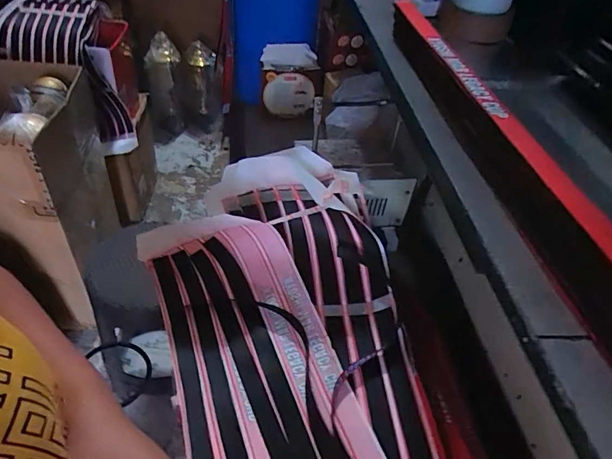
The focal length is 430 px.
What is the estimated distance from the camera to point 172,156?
218.6cm

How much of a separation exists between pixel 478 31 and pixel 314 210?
1.366 feet

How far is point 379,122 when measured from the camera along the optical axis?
74.9 centimetres

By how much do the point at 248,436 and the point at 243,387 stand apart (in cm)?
5.6

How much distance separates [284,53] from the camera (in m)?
0.955

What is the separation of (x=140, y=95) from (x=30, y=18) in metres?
0.472

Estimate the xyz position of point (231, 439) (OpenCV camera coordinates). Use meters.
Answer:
(-0.087, 0.244, 0.492)

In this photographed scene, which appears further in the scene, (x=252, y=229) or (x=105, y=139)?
(x=105, y=139)

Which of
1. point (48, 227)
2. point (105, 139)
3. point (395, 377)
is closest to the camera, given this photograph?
point (395, 377)

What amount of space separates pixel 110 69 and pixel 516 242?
1.572 m

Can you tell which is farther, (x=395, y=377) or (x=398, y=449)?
(x=395, y=377)

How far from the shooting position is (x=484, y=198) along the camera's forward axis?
0.368 meters

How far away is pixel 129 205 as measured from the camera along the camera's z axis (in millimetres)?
1676

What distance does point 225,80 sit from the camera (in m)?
1.031

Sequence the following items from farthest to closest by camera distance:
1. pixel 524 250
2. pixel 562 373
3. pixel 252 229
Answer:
pixel 252 229, pixel 524 250, pixel 562 373

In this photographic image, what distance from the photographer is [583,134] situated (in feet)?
1.780

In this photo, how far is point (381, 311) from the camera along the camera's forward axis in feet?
2.011

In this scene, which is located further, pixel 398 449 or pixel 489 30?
pixel 489 30

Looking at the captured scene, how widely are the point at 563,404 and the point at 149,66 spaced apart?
2.415 meters

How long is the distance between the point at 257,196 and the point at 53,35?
4.064 feet

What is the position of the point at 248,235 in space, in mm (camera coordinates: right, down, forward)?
(-86, 8, 623)

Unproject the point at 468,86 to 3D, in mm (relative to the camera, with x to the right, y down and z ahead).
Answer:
(162, -145, 448)

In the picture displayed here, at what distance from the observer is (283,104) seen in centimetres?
96.7
